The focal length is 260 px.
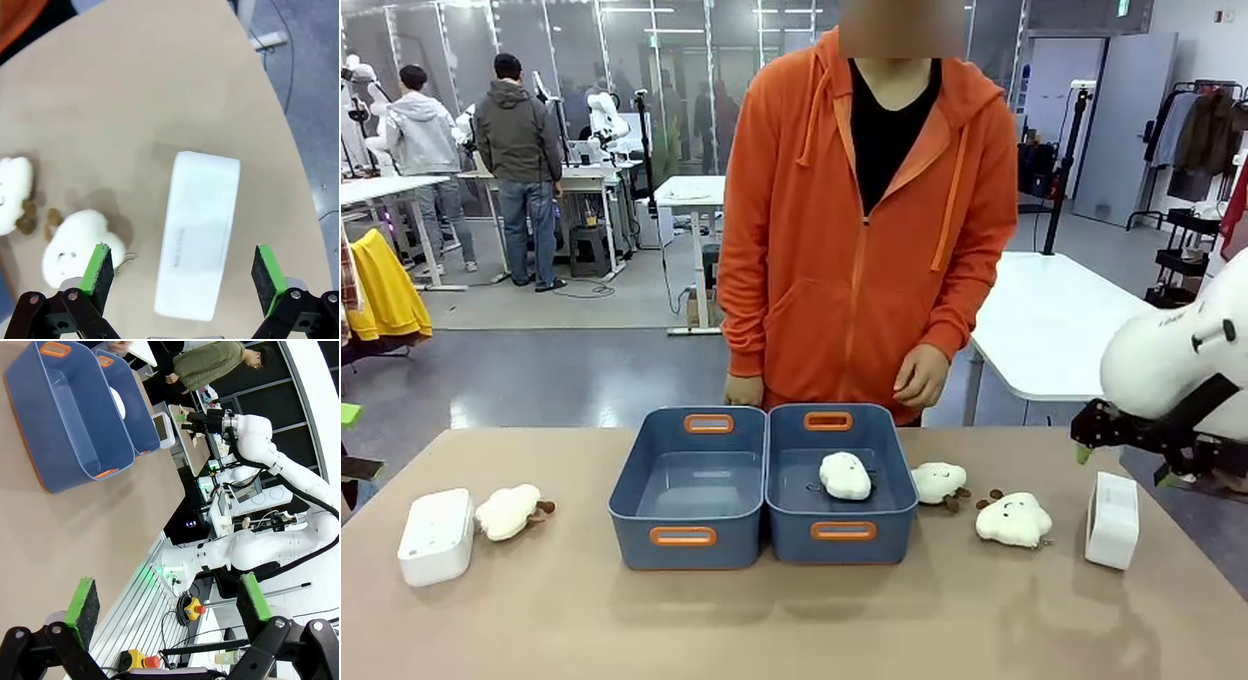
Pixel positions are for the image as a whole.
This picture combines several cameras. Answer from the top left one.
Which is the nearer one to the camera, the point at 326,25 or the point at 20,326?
the point at 20,326

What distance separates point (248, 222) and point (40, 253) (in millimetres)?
246

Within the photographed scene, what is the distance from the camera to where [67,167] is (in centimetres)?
27.1

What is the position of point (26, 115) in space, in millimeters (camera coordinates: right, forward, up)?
(-182, 285, 69)

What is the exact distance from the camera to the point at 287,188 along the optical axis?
0.226 metres

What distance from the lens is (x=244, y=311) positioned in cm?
23.2

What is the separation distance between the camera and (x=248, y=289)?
0.758 ft

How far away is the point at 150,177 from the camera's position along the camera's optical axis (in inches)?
9.92

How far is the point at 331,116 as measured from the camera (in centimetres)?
96.2

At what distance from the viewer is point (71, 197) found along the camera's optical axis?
0.884 ft

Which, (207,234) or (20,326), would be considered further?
(207,234)

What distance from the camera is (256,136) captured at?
233 millimetres

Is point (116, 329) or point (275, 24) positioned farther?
point (275, 24)

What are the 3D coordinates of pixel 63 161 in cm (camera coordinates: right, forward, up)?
(-11.9, 27.2, 0.9)

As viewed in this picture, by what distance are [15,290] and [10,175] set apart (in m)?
0.172

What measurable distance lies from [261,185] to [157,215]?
10.6cm

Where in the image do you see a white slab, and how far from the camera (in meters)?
(197,233), 0.178 meters

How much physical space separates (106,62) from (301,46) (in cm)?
109.4
